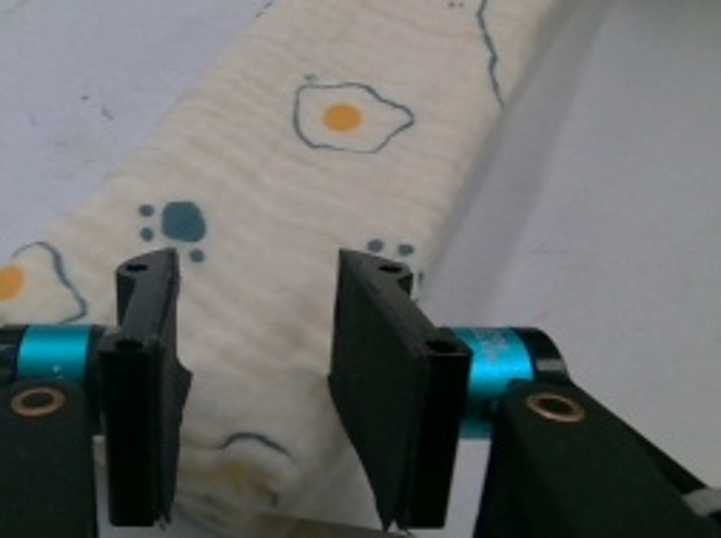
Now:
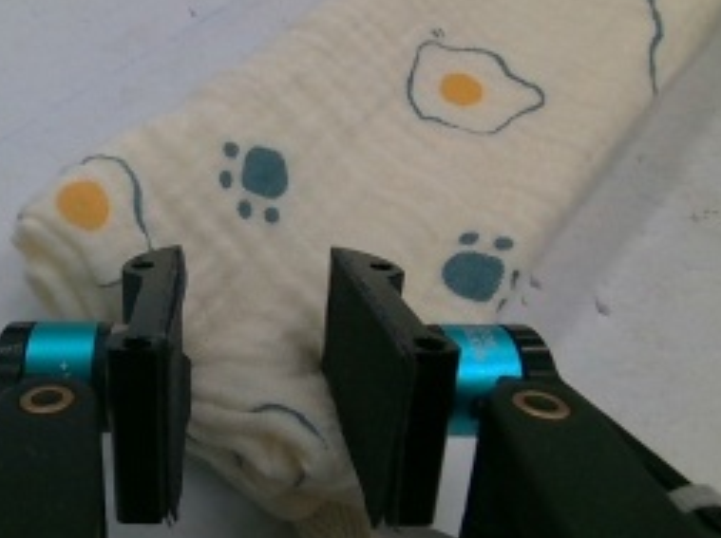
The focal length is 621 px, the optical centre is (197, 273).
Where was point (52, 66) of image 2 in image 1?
out of view
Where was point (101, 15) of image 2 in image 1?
out of view
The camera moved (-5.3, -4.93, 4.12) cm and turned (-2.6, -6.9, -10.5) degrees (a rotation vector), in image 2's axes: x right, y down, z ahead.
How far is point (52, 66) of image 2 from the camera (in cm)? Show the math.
In image 1: out of view, so can't triangulate
Estimated depth ≈ 15.7 cm
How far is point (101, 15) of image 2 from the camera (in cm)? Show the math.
In image 1: out of view, so can't triangulate
Estimated depth ≈ 16.8 cm
